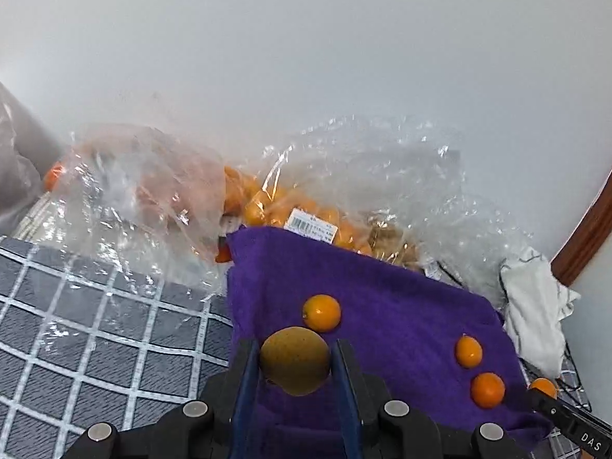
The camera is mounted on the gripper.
* **width of the yellow-green fruit at (x=294, y=360):** 2.7 cm
* **the purple cloth at (x=404, y=322)-the small smooth orange fruit at (x=488, y=388) closer to camera:** the small smooth orange fruit
* **depth at the yellow-green fruit at (x=294, y=360):** 11.3 cm
